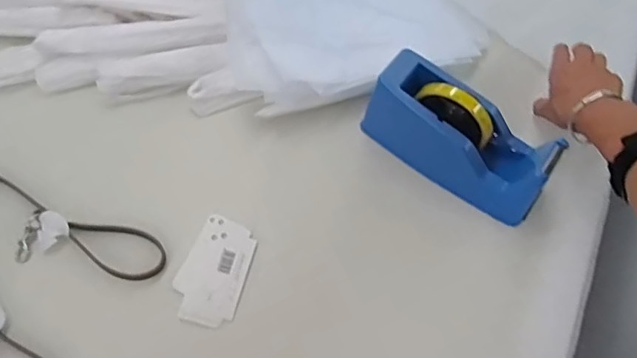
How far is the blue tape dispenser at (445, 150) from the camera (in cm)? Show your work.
Opposite edges: (374, 90), (542, 188)
True span ≈ 20.2 cm
Span in pixels = √((542 − 374)² + (188 − 90)²) = 194 px
Focal length ≈ 520 px
Depth = focal length × true span ÷ span in pixels = 520 × 20.2 ÷ 194 = 54.1 cm
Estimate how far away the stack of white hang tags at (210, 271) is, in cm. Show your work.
Opposite edges: (230, 219), (195, 323)
True span ≈ 10.9 cm
Span in pixels = √((230 − 195)² + (323 − 219)²) = 110 px
Depth = focal length × true span ÷ span in pixels = 520 × 10.9 ÷ 110 = 51.5 cm
